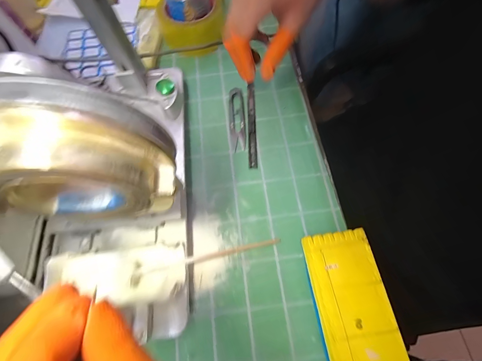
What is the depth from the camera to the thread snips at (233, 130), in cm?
34.2
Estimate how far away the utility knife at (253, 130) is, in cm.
33.8
